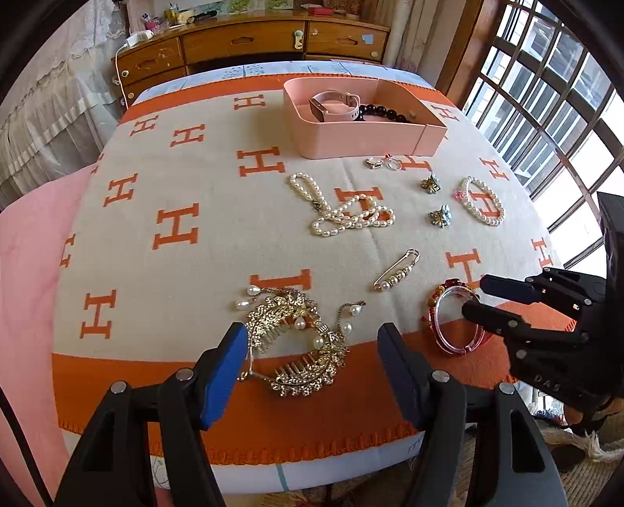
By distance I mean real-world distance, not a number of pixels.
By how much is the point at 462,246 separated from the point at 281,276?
178 mm

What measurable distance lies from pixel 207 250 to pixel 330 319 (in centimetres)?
11.3

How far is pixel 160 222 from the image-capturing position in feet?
0.646

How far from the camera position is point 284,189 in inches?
8.73

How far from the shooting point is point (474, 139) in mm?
322

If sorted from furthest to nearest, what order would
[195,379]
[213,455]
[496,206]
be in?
[496,206] > [213,455] > [195,379]

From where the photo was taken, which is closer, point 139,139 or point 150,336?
point 150,336

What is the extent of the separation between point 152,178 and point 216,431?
0.258m

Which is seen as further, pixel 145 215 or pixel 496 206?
pixel 496 206

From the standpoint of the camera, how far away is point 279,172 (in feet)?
0.763

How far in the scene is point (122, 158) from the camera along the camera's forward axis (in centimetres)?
24.0

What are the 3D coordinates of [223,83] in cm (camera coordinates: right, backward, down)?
(-15.8, -34.0, -31.2)

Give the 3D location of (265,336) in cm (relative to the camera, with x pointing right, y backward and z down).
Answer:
(-3.2, -15.9, 5.7)

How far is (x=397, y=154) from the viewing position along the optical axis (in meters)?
0.262

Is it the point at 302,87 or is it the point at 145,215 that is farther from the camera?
the point at 302,87

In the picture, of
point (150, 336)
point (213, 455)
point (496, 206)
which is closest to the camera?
point (213, 455)

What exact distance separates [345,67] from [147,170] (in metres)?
0.446

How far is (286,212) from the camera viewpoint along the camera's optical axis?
0.210 meters

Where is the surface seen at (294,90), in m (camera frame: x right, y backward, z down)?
(-0.022, -0.271, -0.219)

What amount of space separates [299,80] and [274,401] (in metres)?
0.351

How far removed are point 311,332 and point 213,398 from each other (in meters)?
0.102

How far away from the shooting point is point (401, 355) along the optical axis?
8.4 cm

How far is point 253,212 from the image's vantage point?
207 millimetres
